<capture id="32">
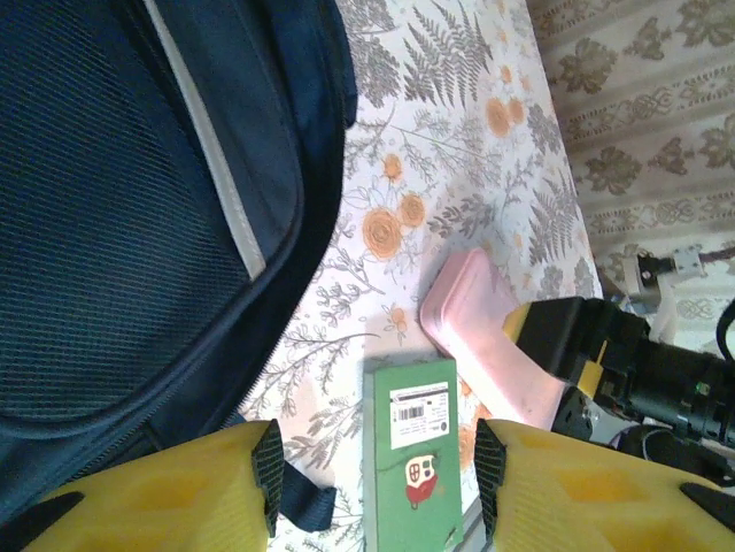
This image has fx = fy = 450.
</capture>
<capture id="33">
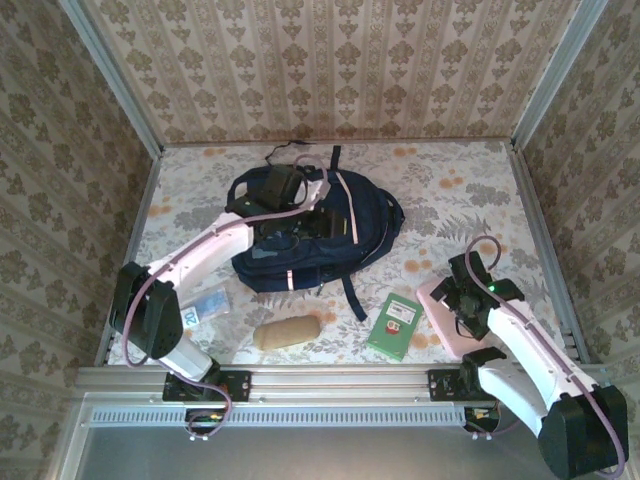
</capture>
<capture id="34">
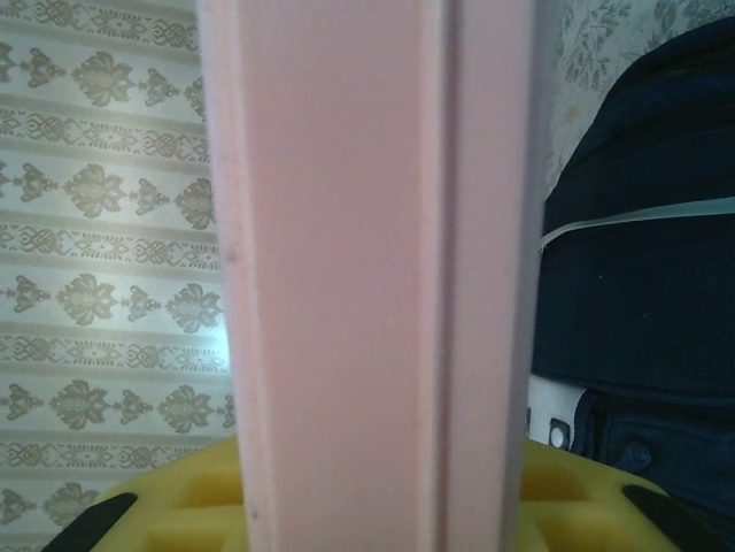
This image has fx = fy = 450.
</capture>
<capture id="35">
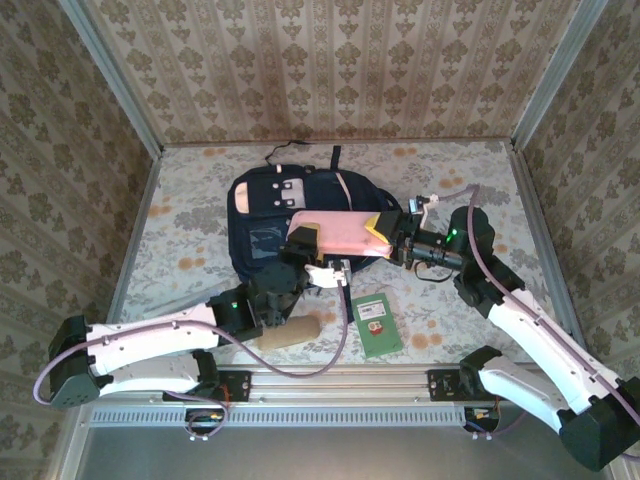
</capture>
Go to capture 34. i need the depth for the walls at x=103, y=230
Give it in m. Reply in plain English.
Its depth is about 0.583 m.
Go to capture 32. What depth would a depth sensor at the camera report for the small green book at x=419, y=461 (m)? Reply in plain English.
It's roughly 0.337 m from the lens.
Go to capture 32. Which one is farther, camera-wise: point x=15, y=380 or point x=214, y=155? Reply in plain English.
The more distant is point x=214, y=155.
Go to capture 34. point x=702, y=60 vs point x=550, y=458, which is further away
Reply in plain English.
I'd go with point x=702, y=60.
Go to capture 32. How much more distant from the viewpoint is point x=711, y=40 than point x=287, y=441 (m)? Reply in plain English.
It's 0.203 m farther away.
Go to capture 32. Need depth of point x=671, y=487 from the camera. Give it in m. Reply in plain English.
Depth: 0.063 m.
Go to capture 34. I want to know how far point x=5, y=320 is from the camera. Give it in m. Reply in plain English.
Looks like 0.570 m.
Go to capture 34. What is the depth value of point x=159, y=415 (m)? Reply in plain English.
Roughly 0.615 m from the viewpoint.
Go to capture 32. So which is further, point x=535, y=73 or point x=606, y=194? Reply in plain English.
Looks like point x=606, y=194.
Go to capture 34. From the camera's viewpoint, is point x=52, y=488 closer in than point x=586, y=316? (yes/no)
no
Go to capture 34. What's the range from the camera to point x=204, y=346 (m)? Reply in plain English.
Maybe 0.619 m.
